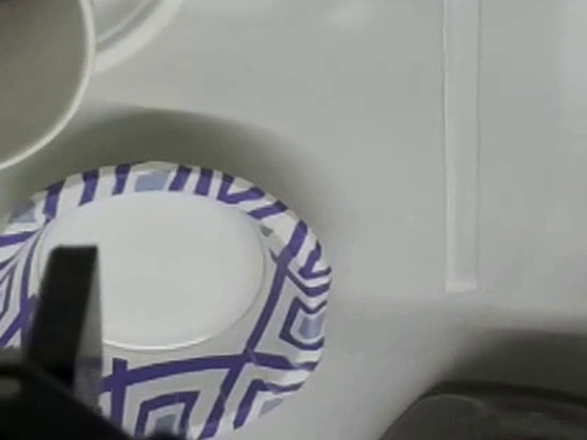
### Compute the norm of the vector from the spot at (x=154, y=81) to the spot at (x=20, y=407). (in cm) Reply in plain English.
Between the spot at (x=154, y=81) and the spot at (x=20, y=407), the distance is 30.4 cm.

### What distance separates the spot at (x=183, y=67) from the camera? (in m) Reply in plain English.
The spot at (x=183, y=67) appears at a camera distance of 0.402 m.

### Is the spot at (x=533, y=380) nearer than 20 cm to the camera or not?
no

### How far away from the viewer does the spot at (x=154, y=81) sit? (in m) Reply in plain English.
Relative to the camera, the spot at (x=154, y=81) sits at a depth of 0.404 m.

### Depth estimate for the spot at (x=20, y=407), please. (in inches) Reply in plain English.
From where the picture was taken, the spot at (x=20, y=407) is about 4.4 in away.

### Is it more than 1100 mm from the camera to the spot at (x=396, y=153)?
no

